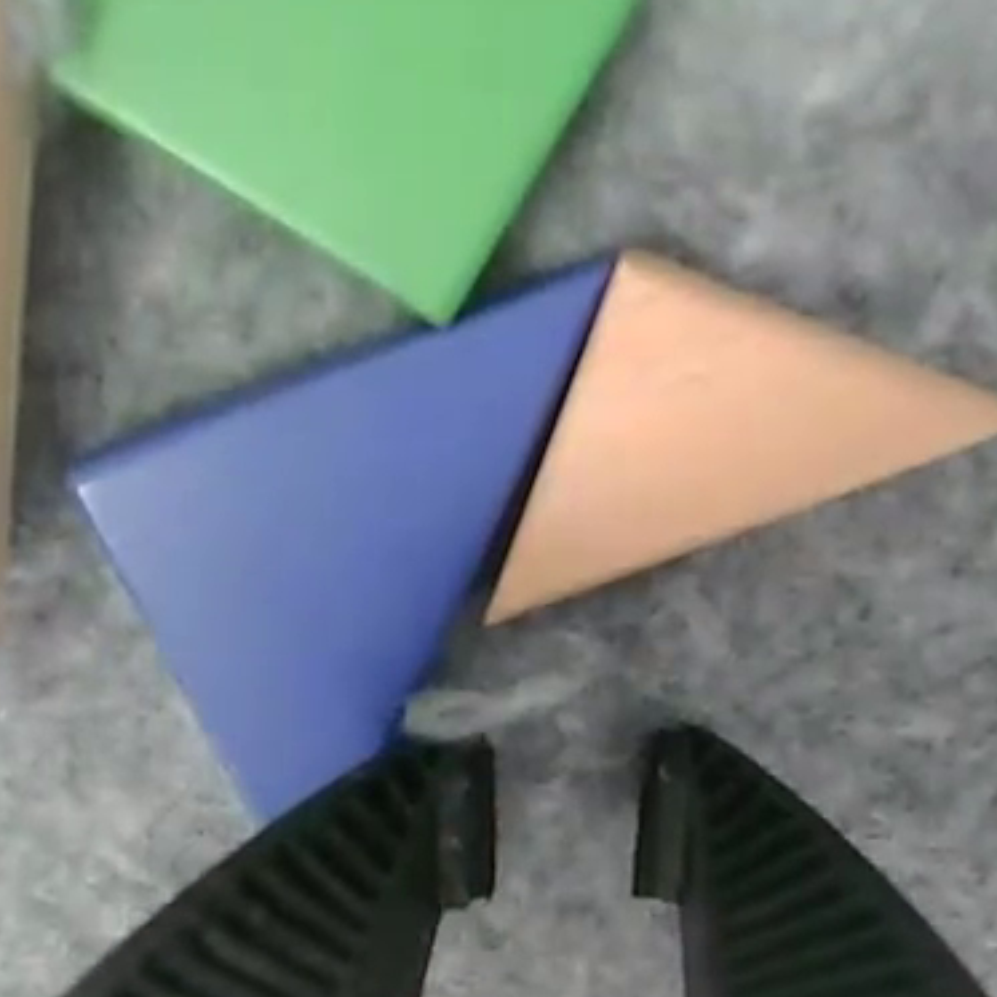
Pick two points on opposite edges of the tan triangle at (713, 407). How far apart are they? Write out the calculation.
True size ≈ 2.7 cm
Edges: (658, 257), (757, 525)
Apparent size = √((757 - 658)² + (525 - 257)²) = 286 px
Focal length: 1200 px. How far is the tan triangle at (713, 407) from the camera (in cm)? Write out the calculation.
Distance = focal length · true size / apparent size = 1200 · 2.7 / 286 = 11.3 cm
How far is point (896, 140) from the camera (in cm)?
10.9
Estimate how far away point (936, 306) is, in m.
0.115
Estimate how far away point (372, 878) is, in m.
0.102
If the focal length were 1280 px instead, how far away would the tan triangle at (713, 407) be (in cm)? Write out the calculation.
Distance = focal length · true size / apparent size = 1280 · 2.7 / 286 = 12.1 cm
